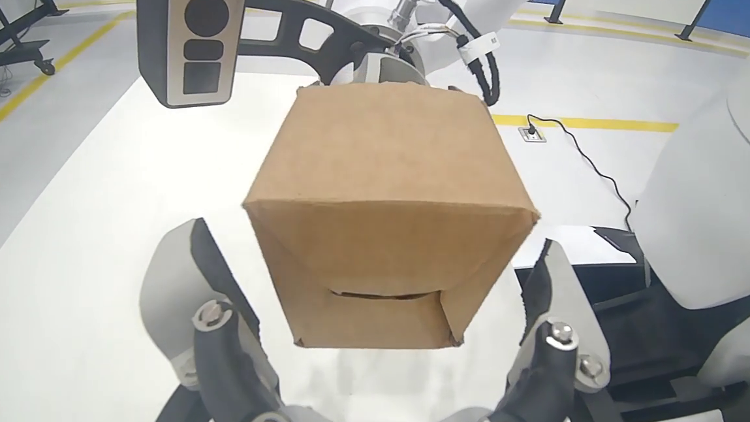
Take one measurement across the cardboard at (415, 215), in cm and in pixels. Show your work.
Physical size ≈ 8.0 cm
Opposite edges: (248, 214), (538, 217)
Size in pixels = √((538 - 248)² + (217 - 214)²) = 290 px
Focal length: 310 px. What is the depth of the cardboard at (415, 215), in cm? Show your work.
Depth = focal length · physical size / size in pixels = 310 · 8.0 / 290 = 8.6 cm
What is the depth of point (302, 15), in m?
0.171
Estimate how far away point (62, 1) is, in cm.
238.3
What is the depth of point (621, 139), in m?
1.669
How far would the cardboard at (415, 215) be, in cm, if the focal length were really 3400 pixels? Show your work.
Depth = focal length · physical size / size in pixels = 3400 · 8.0 / 290 = 93.8 cm
